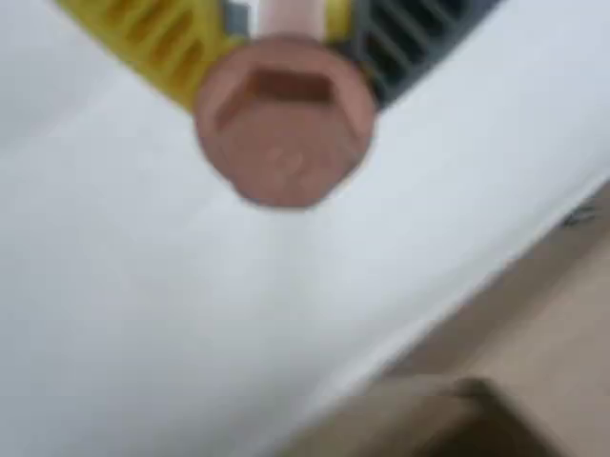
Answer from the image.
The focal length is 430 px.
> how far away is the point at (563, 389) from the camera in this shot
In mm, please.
165
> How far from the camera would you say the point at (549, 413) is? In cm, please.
16.7
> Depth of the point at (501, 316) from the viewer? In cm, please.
16.5
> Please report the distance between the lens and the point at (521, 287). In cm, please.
16.2
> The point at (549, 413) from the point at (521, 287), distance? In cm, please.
5.2
